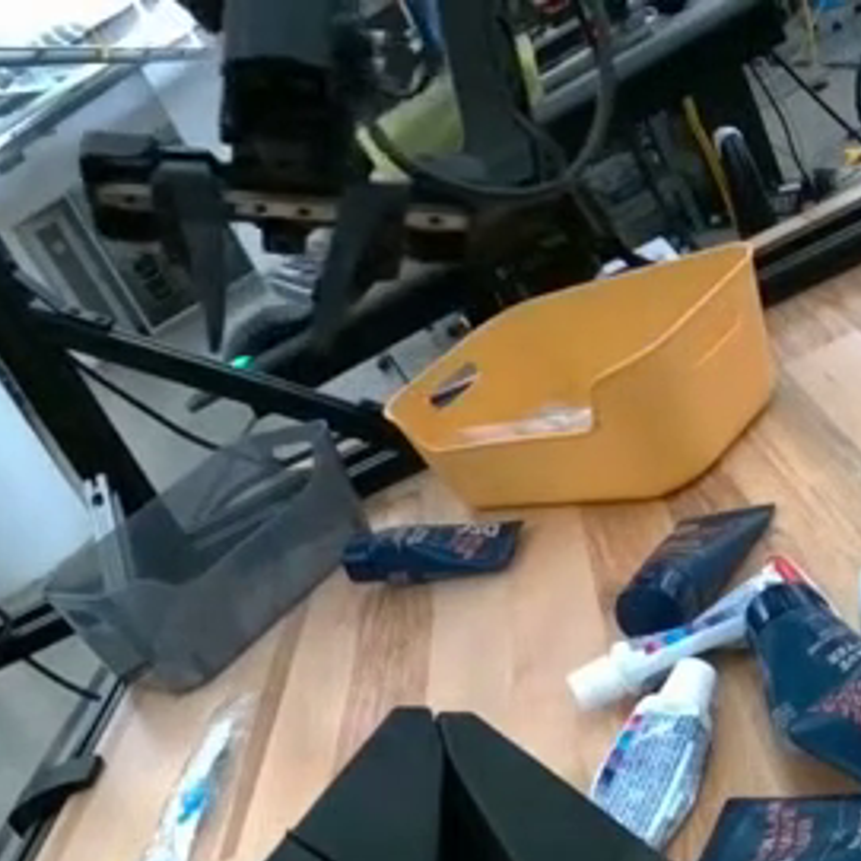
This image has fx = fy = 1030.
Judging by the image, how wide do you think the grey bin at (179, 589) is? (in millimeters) 199 mm.
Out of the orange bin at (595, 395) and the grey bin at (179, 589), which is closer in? The orange bin.
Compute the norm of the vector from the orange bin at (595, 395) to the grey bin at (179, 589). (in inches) 10.8 in.
